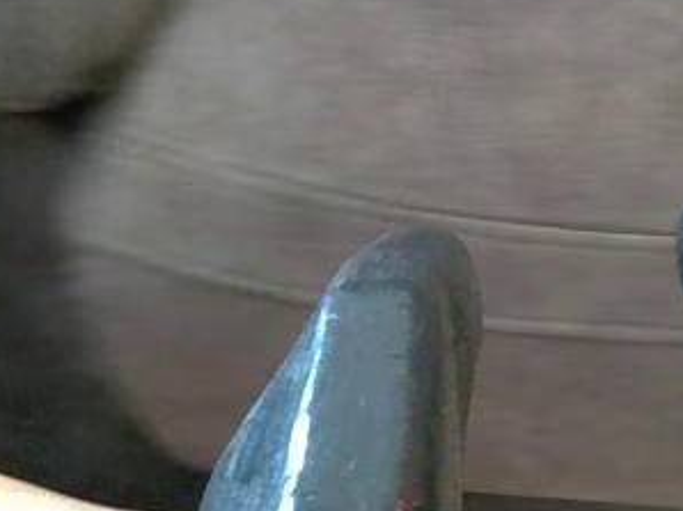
Please tell me the depth of the point at [46, 315] as seen from the camera. Give it in centimeters.
Somewhere near 40.8 cm.

Estimate the distance that separates the point at [205, 156] and the point at [12, 136]. Give it in centimeters.
I get 7.6 cm.

What's the distance to the point at [619, 191] from the camera position (centimeters)?
Close to 29.8 cm.

what is distance of the point at [619, 404] to the camera
Give it in centimeters.
About 33.1 cm.

Quick one: the point at [12, 136] nearer the lens than the point at [482, 115]?
No.

How far off is the point at [225, 500] from whoever took this picture (centimeters)?
Close to 6.3 cm.

Tell me if the point at [205, 156] is beyond 20 cm from the camera.
Yes.

How far apart are the point at [46, 315] and the point at [619, 404] in real space, point to point (centimeters)?
It's about 24.0 cm.

